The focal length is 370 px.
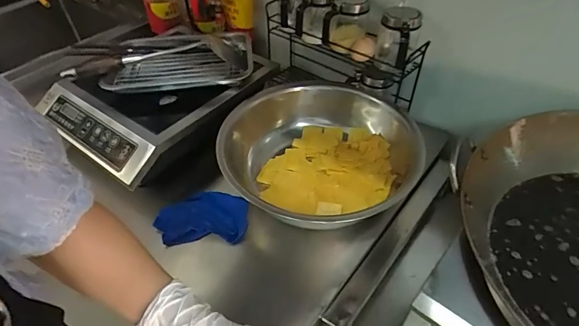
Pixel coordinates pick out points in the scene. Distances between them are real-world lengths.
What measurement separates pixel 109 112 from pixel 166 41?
26.6 cm

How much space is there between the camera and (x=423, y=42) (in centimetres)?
71.9

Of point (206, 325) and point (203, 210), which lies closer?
point (206, 325)

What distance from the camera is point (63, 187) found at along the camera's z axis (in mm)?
285

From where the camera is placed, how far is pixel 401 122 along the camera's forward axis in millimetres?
732

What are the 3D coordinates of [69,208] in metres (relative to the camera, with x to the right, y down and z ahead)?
(-0.182, 0.038, 0.305)

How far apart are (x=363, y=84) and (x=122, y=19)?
3.156 ft

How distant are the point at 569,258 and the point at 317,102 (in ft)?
1.671

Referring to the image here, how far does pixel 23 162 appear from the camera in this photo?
0.241 meters

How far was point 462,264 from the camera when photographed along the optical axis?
0.499 metres

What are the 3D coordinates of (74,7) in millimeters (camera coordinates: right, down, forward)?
(-819, -592, 1411)

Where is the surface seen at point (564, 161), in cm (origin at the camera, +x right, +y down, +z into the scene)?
(43.9, -0.2, 59.0)

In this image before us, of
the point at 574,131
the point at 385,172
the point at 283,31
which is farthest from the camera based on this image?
the point at 283,31

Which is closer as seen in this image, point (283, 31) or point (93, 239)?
point (93, 239)

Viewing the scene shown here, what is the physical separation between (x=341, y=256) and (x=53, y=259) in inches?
17.47

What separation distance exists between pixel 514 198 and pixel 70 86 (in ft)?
2.864

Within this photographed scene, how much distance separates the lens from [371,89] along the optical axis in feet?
2.604

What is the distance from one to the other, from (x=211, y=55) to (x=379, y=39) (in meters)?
0.358

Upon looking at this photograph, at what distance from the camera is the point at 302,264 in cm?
65.7

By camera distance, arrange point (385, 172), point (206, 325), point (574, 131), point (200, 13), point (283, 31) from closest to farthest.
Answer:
point (206, 325) → point (574, 131) → point (385, 172) → point (283, 31) → point (200, 13)

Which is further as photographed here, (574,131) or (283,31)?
(283,31)

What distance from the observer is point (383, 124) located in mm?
755

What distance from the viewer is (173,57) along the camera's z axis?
2.766 feet
